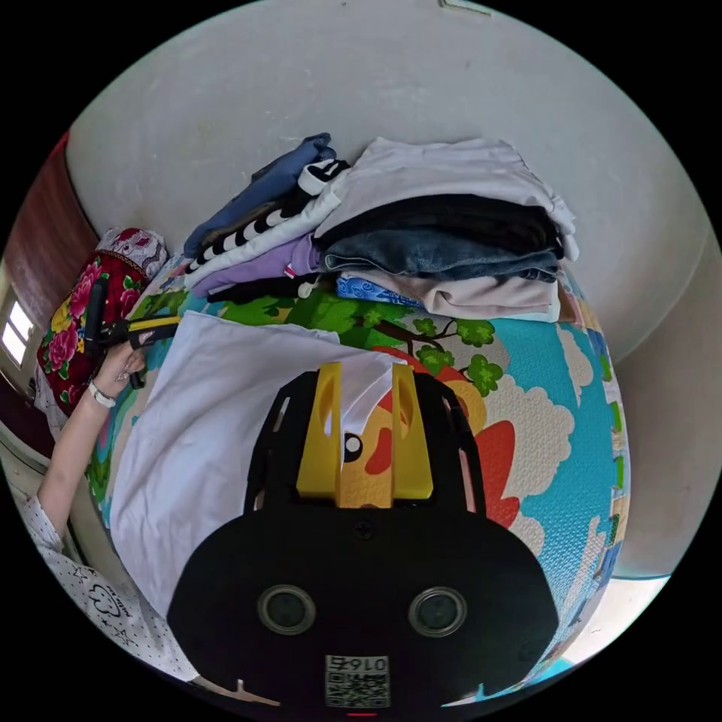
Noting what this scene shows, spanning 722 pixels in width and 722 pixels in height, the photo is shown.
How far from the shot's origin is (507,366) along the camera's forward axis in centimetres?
23.9

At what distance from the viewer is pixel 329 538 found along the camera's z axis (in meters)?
0.042

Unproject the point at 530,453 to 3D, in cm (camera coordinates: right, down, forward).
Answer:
(18.6, 9.8, 17.8)

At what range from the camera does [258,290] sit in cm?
35.7

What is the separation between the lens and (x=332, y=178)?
23.4cm

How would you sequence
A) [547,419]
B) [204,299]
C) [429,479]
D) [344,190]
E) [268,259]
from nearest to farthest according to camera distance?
[429,479], [547,419], [344,190], [268,259], [204,299]

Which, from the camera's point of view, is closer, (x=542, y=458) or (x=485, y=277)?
(x=542, y=458)

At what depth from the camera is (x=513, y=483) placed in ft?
0.547

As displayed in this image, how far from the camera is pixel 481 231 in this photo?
178 mm

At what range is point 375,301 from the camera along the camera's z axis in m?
0.340

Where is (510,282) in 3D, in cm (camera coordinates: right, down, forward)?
(19.3, -10.8, 22.5)

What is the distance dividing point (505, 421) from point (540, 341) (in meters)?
0.148

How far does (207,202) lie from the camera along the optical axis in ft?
1.656

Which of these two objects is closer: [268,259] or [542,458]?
[542,458]

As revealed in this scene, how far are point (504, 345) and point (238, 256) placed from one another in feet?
1.567

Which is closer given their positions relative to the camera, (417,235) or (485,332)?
(417,235)

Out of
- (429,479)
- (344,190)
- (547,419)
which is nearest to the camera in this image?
(429,479)

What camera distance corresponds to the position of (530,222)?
5.57 inches

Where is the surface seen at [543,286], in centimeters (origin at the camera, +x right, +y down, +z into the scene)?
(24.9, -10.8, 21.6)

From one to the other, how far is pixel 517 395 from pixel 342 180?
390 millimetres

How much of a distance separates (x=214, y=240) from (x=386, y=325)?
40.1cm

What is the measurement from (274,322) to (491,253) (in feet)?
1.107

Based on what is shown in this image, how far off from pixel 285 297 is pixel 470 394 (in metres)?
0.353
